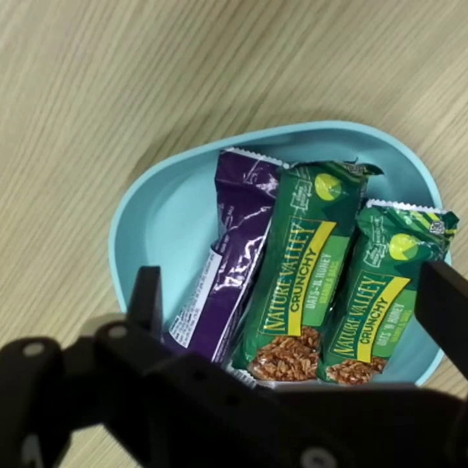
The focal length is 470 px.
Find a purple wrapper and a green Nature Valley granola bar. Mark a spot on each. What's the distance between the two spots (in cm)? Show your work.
Purple wrapper: at (203, 325), depth ≈ 27.7 cm
Green Nature Valley granola bar: at (322, 189), depth ≈ 22.8 cm
Difference in the image plane ≈ 9.4 cm
Depth difference = 27.7 - 22.8 = 4.9 cm
Total distance = √(difference in the image plane² + depth difference²) = √(9.4² + 4.9²) = 10.6 cm
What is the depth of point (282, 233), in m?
0.24
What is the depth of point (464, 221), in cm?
27.9
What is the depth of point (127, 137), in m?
0.28
